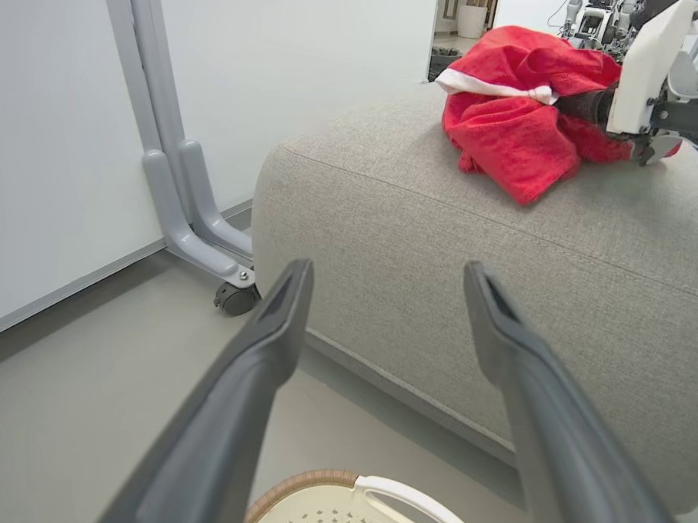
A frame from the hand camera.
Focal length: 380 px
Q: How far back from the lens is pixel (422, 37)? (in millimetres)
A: roughly 1192 mm
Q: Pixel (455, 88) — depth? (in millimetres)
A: roughly 331 mm
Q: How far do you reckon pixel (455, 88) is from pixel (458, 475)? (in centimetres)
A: roughly 43.9 cm
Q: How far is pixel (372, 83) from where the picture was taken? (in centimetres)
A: roughly 104.9 cm
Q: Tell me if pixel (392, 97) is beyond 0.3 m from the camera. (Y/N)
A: Y
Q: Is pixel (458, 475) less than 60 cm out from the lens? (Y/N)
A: Y
